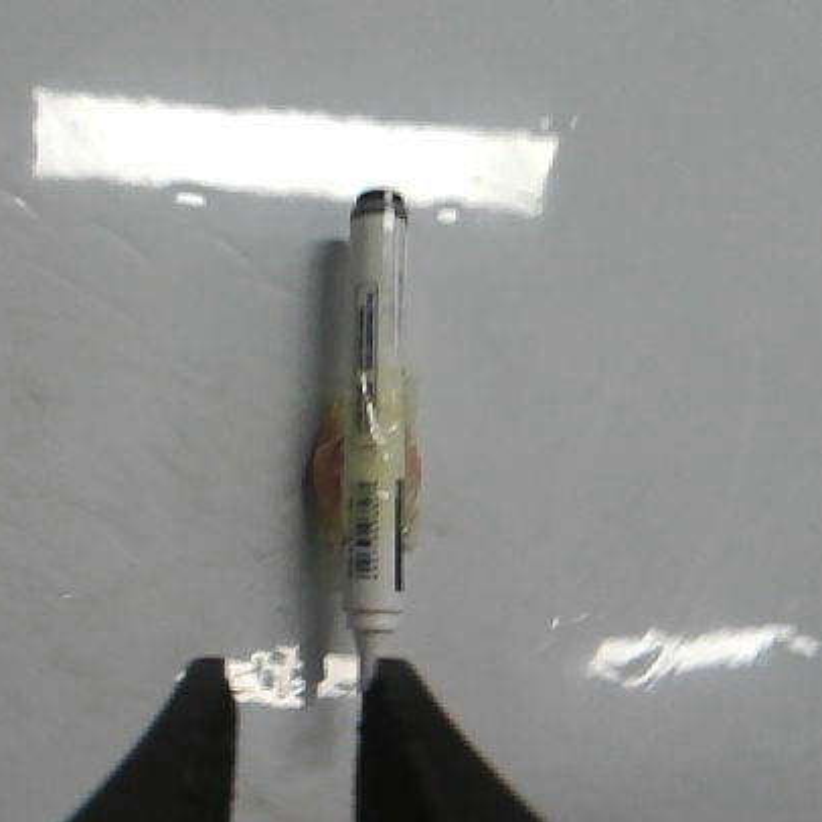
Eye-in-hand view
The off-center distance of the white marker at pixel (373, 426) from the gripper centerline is 0.020 m right.
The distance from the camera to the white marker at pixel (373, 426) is 0.251 m.
